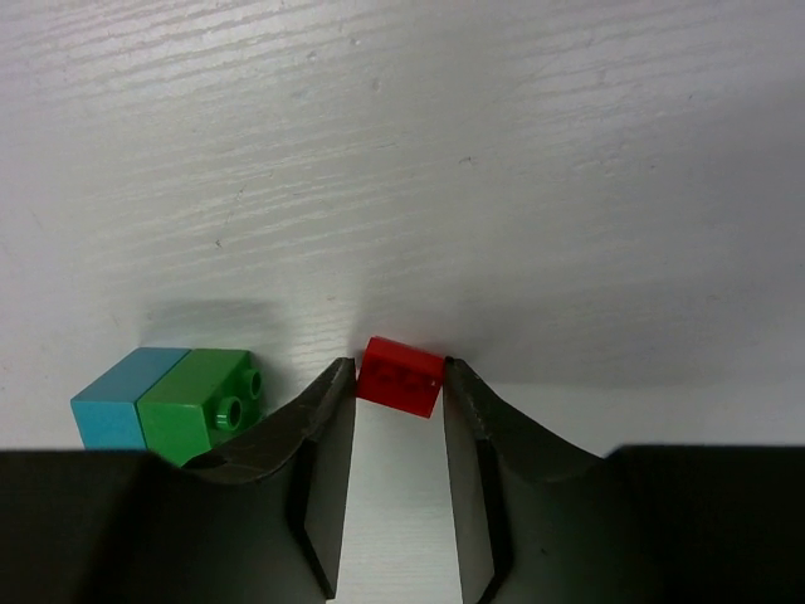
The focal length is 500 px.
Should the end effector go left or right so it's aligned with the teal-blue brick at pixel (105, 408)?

left

